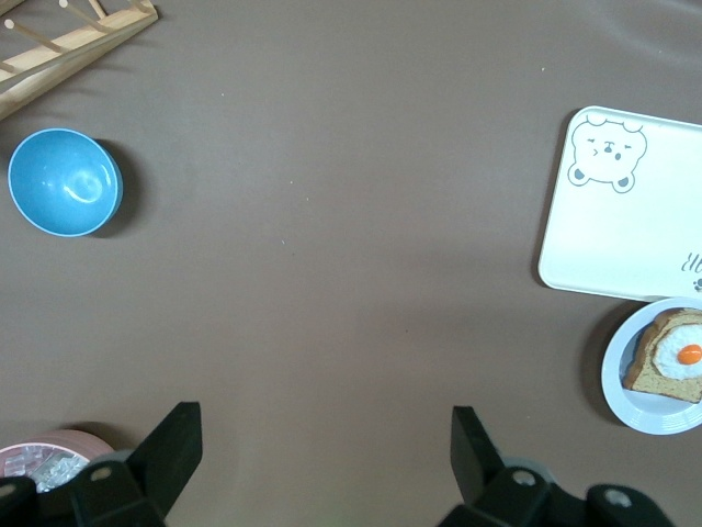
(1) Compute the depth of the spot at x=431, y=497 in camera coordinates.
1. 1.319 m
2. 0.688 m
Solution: 2
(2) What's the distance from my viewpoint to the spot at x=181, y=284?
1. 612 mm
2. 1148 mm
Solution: 1
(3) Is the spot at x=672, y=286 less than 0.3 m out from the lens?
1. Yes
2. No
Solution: 2
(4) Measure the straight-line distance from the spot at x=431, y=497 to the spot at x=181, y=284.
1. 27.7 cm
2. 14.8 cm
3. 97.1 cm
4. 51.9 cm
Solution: 4
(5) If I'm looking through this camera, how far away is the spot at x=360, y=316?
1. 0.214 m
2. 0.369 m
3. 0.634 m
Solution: 3
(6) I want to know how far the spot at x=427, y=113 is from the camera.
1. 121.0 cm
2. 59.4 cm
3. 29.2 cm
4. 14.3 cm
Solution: 2
